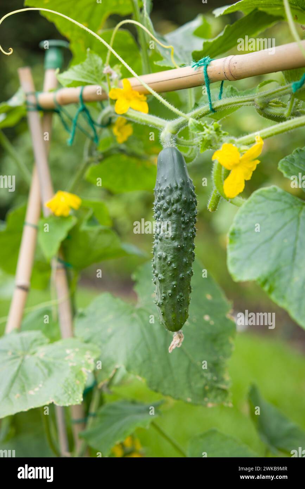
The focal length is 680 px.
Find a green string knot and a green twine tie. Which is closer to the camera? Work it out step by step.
Green string knot: at (207, 80), depth: about 52.5 cm
Green twine tie: at (86, 116), depth: about 68.7 cm
Depths: 52.5 < 68.7
Answer: green string knot
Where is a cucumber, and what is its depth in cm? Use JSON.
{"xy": [179, 237], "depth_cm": 50.1}
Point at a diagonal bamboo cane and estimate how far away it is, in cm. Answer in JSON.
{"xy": [45, 196], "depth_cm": 72.3}
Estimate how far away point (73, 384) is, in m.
0.575
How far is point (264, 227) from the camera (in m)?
0.468
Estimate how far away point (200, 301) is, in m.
0.671
